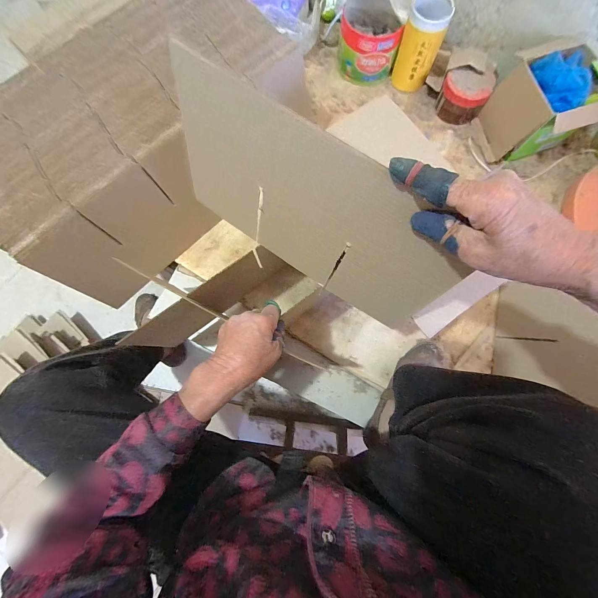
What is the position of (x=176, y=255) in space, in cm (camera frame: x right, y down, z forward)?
(-23.7, -8.3, 54.0)

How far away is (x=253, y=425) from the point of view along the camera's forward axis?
69.0 centimetres

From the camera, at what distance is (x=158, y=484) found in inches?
10.42

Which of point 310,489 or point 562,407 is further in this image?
point 310,489

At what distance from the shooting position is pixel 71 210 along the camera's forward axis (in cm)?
37.7

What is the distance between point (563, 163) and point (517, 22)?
27.7 cm

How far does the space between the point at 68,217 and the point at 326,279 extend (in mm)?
358

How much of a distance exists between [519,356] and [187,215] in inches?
24.91

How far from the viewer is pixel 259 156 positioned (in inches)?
10.75

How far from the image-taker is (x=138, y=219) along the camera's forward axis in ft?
1.480

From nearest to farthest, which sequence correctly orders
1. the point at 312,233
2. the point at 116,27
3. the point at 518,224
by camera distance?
the point at 518,224 → the point at 312,233 → the point at 116,27

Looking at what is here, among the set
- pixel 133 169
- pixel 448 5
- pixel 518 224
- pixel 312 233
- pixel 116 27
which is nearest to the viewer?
pixel 518 224

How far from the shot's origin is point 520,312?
0.565 metres

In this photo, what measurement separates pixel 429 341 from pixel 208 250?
0.460 m

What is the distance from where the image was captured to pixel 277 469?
1.167 ft

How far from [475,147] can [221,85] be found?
1.929ft

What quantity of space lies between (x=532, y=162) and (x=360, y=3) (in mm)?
477

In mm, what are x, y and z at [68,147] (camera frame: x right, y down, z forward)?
(-330, -218, 399)

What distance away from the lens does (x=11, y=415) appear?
0.311 metres

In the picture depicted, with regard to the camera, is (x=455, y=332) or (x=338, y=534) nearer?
(x=338, y=534)

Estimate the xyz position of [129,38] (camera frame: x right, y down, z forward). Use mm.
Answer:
(-273, -418, 447)

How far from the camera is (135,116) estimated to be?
1.366 feet

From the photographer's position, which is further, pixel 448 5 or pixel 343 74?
pixel 343 74
